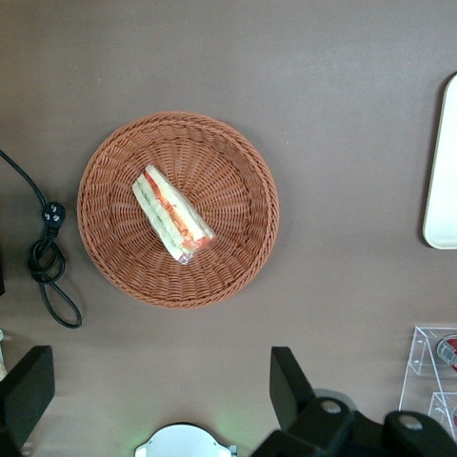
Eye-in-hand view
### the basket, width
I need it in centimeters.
29.1 cm.

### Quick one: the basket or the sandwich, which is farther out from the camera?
The basket.

